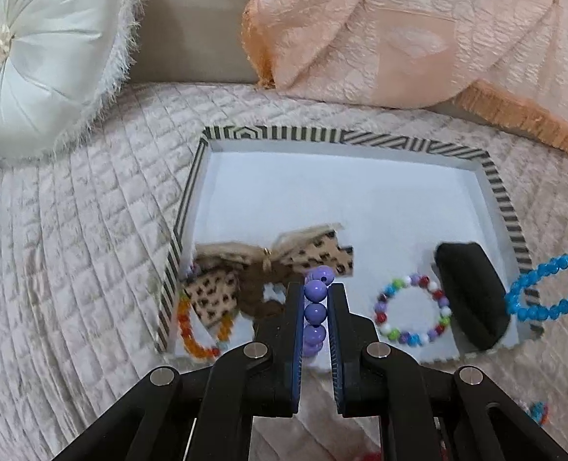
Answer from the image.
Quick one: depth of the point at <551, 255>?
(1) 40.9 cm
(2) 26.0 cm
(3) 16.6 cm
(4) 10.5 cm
(2) 26.0 cm
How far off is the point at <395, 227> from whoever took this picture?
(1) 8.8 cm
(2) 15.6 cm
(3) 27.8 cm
(3) 27.8 cm
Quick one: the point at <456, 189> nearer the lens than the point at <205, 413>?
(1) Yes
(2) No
(2) No
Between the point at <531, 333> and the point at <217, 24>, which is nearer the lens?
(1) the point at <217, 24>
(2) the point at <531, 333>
(2) the point at <531, 333>
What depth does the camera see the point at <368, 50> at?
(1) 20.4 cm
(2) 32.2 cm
(2) 32.2 cm
